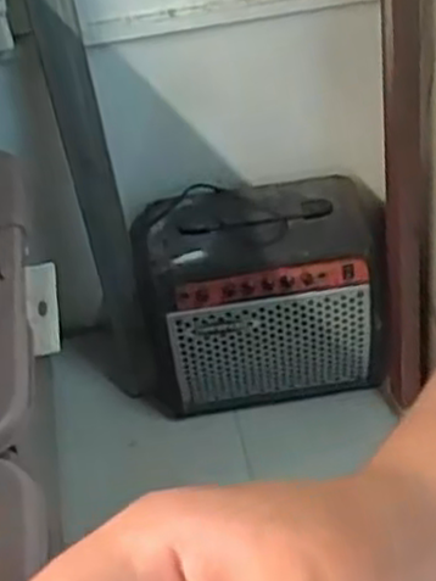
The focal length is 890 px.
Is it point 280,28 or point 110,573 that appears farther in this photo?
point 280,28

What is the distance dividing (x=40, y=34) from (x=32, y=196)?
0.246m

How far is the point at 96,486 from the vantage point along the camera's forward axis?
50.52 inches

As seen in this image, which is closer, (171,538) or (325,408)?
(171,538)

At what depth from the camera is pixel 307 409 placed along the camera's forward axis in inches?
51.47

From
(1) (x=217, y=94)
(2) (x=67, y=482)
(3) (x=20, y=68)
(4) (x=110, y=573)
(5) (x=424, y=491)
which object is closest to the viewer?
(4) (x=110, y=573)

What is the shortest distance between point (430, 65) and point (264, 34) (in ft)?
0.670

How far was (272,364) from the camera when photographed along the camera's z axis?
1.233m

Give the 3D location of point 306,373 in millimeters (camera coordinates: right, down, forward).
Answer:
(126, 118, 1259)

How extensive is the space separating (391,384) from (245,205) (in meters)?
0.351

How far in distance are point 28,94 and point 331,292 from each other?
45.4 centimetres

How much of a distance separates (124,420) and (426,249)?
49.1cm

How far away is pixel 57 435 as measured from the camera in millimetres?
1253

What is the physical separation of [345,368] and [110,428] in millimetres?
346

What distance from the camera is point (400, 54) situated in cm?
104.2

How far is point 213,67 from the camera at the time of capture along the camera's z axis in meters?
1.097

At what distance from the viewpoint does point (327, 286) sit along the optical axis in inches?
45.65

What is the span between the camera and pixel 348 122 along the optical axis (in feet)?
3.956

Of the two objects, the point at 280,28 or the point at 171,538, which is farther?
the point at 280,28

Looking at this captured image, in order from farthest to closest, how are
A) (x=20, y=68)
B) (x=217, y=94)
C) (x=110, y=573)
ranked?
1. (x=217, y=94)
2. (x=20, y=68)
3. (x=110, y=573)

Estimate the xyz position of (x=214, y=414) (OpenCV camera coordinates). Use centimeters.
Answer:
(-0.4, 18.2, 129.7)

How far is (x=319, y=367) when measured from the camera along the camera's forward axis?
125.3 centimetres

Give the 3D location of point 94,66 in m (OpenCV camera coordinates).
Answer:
(-0.142, -0.259, 1.032)
